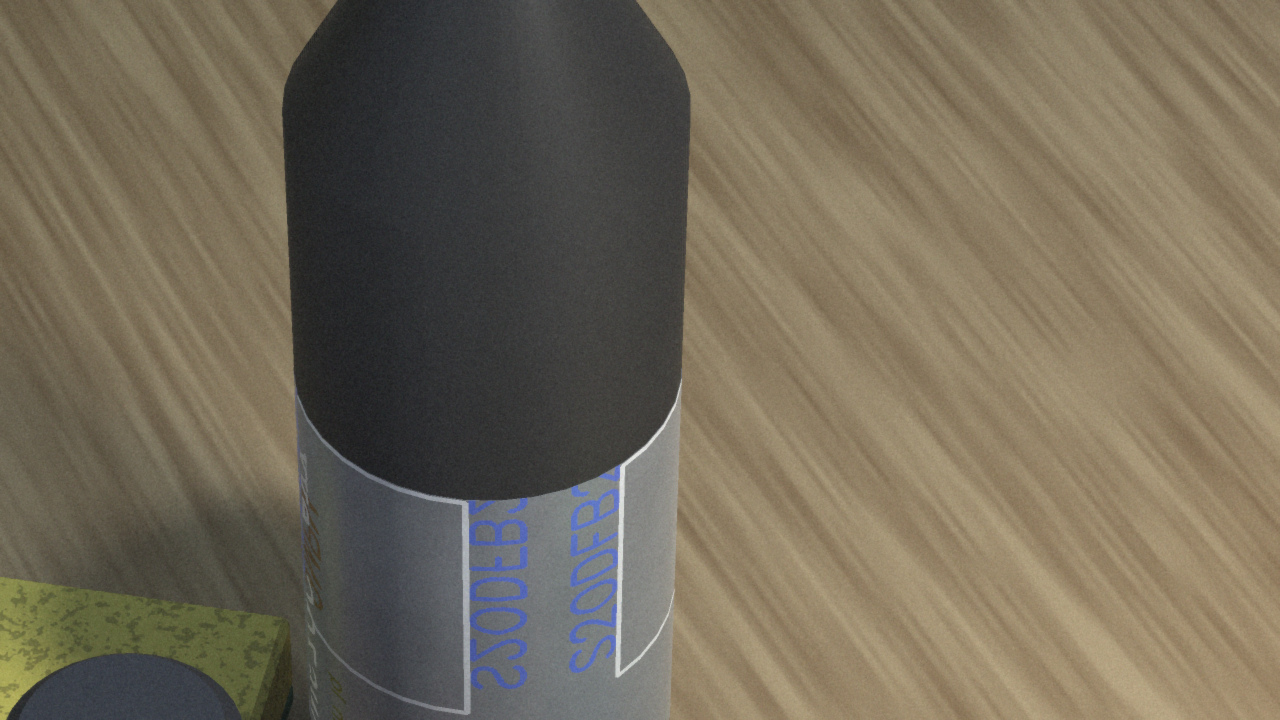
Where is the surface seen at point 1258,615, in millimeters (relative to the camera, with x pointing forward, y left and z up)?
(1202, -162, -67)

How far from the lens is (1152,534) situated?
1.222 meters

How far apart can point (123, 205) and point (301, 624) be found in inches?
6.77

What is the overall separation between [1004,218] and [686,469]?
0.451 ft

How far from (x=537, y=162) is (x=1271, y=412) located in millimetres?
364

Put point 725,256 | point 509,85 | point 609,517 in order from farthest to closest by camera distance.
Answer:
1. point 725,256
2. point 609,517
3. point 509,85

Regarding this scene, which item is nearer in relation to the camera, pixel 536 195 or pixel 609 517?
pixel 536 195

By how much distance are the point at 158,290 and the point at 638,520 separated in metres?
0.285

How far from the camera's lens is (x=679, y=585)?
1.205 m

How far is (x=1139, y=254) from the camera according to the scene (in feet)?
4.270

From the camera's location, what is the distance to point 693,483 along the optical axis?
123.3cm

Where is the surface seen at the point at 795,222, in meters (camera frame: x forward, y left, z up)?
(1.309, -0.044, 0.039)

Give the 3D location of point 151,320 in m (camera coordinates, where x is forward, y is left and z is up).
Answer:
(1.274, 0.136, 0.011)

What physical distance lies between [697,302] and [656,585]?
9.09 inches

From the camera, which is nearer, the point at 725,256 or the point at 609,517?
the point at 609,517

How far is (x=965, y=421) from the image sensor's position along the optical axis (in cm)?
125.2

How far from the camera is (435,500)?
1.012 m

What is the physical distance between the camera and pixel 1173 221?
1.312 m

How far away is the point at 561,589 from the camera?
3.394ft

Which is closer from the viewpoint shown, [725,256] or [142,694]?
[142,694]

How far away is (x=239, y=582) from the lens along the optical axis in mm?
1203

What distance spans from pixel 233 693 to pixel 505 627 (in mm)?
120

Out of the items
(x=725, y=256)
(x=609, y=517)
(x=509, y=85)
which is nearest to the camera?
(x=509, y=85)
